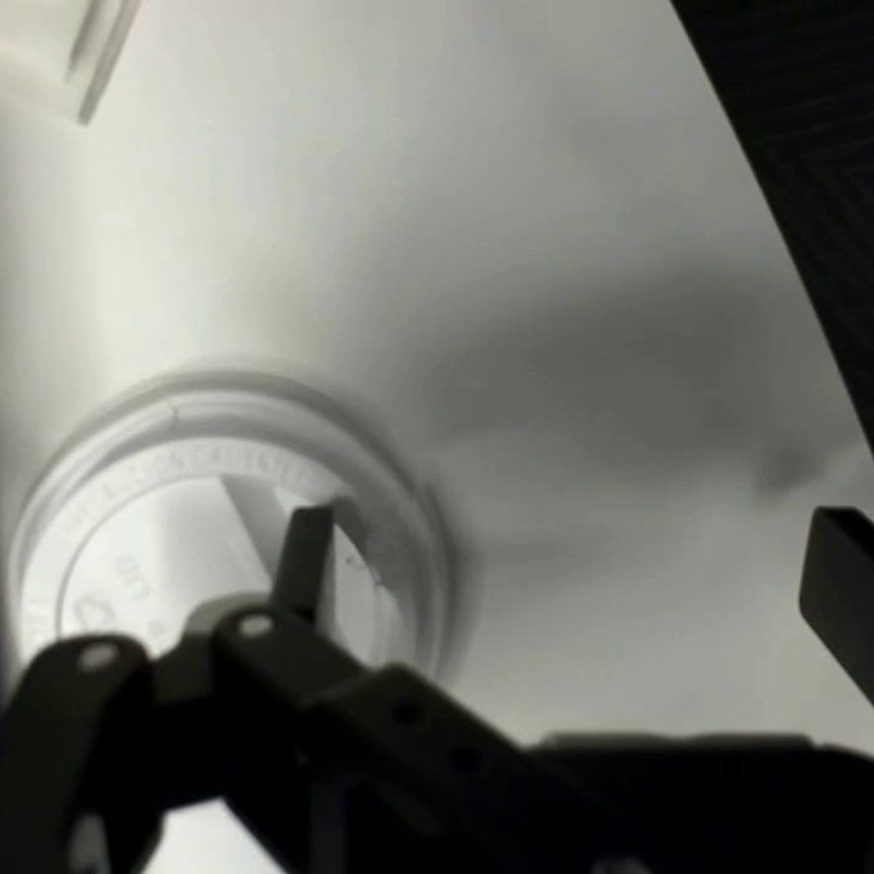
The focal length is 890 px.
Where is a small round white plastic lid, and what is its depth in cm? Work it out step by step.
Pixel: (168, 495)
Opposite edges: (24, 513), (440, 528)
Size in the image = sqrt((440 - 24)^2 + (528 - 513)^2) = 416 px
Physical size: about 8.2 cm
Distance from the camera = focal length * physical size / size in the image = 890 * 8.2 / 416 = 17.5 cm
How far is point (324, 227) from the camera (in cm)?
17.6
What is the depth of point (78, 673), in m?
0.104
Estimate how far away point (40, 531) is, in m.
0.170
